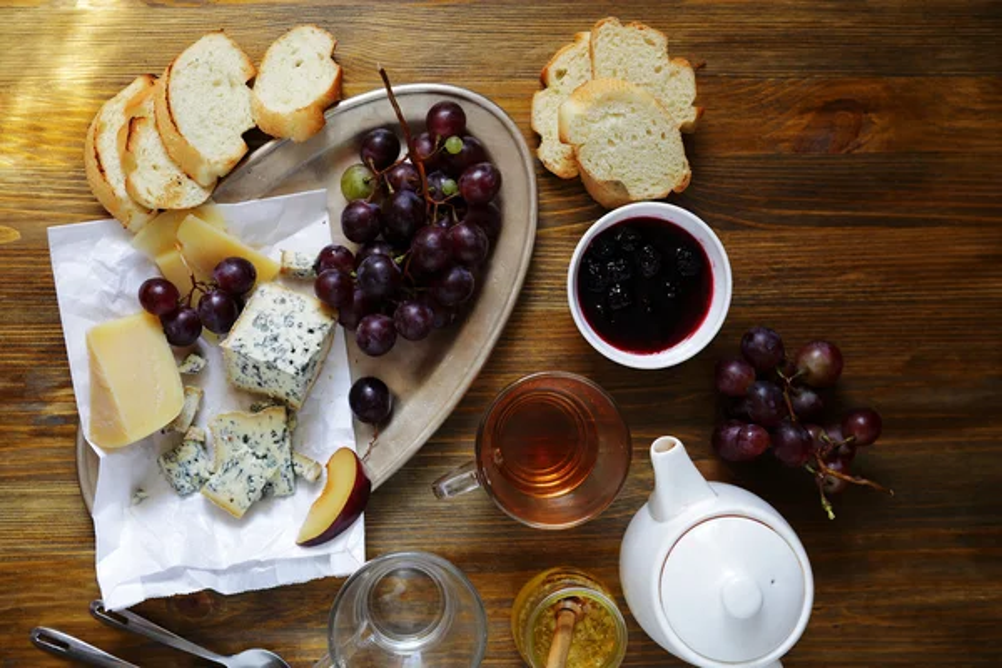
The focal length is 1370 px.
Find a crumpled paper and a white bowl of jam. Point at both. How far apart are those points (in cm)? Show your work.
Crumpled paper: pixel (132, 475), depth ≈ 74.8 cm
White bowl of jam: pixel (650, 286), depth ≈ 72.4 cm
Difference across the image ≈ 29.8 cm
Depth difference = 74.8 - 72.4 = 2.4 cm
Straight-line distance = sqrt(difference across the image^2 + depth difference^2) = sqrt(29.8^2 + 2.4^2) = 29.9 cm
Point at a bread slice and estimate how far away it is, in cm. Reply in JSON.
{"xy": [112, 159], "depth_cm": 74.8}
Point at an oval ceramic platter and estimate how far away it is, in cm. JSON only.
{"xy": [448, 348], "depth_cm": 76.0}
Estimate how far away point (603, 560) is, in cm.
77.0
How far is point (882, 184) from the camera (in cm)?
78.2
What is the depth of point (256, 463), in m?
0.75
